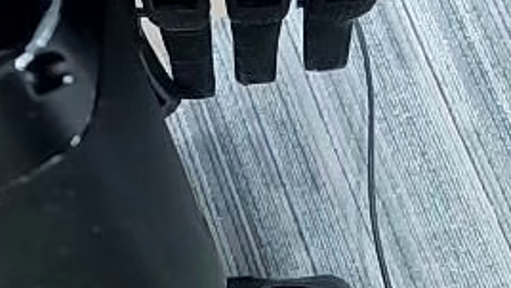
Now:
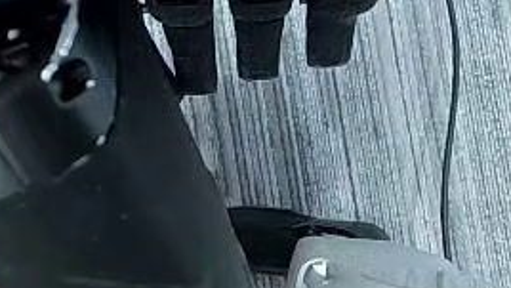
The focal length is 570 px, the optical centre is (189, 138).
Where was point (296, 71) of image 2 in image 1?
[228, 137]
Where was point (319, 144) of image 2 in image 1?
[264, 205]
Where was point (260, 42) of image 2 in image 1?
on the gripper
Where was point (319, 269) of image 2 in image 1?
out of view
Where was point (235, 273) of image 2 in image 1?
on the gripper
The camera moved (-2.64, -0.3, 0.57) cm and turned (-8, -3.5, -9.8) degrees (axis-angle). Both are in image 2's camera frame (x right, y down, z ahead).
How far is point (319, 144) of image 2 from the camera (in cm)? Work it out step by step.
In image 1: (264, 205)
Lens distortion: small
Corrected for the turn = (264, 205) rotated by (8, 3.5, 9.8) degrees = (293, 140)
Shift in x = 293 − 319 = -26 px
Pixels from centre = 293 − 189 = 104 px
Depth = (focal length × move right − pixels from centre × move ahead) ÷ shift = (570 × (-2.64) − 104 × 0.57) ÷ (-26) = (-1504.8 − 59.28) ÷ (-26) = -1564.08 ÷ (-26) = 60.2 cm
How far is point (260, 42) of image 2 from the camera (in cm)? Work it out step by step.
In image 1: it moves with the camera, so can't triangulate
Depth by eye ≈ 16.0 cm
